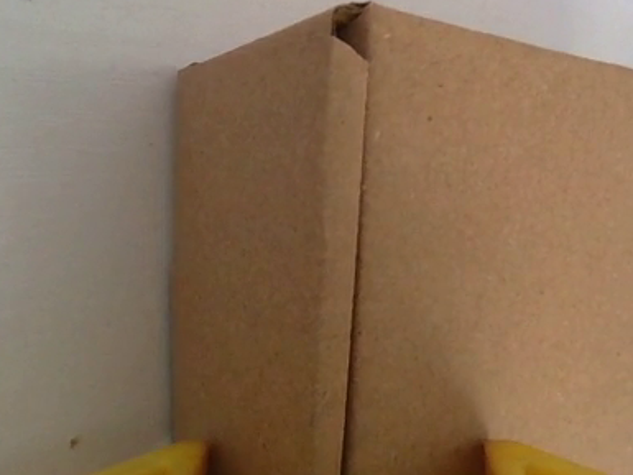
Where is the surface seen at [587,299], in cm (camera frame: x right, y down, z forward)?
(4.2, 1.0, 9.8)

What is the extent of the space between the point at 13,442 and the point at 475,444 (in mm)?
62

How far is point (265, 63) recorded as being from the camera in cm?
7.9

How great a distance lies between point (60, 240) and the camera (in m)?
0.089

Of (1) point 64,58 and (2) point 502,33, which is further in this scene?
(2) point 502,33

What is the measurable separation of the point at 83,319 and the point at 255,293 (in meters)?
0.028

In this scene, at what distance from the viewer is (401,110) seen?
0.074m

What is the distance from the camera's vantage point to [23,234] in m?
0.085

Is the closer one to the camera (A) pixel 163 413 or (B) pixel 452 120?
(B) pixel 452 120

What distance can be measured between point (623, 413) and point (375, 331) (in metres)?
0.060

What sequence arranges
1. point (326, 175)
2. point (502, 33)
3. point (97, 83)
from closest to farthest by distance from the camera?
1. point (326, 175)
2. point (97, 83)
3. point (502, 33)

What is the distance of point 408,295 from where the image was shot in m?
0.078

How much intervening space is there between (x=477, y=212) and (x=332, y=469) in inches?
1.43

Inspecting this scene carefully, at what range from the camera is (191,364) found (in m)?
0.096

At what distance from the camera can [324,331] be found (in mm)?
72

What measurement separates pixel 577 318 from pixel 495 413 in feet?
0.069

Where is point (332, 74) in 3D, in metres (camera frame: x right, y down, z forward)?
(0.002, -0.017, 0.069)

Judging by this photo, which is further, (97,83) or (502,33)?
(502,33)

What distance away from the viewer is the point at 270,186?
3.08 inches

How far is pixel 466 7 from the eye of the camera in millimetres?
156

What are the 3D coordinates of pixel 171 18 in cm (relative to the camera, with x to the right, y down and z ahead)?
(-2.2, -3.3, 9.8)

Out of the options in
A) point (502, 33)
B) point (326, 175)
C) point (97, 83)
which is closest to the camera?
point (326, 175)
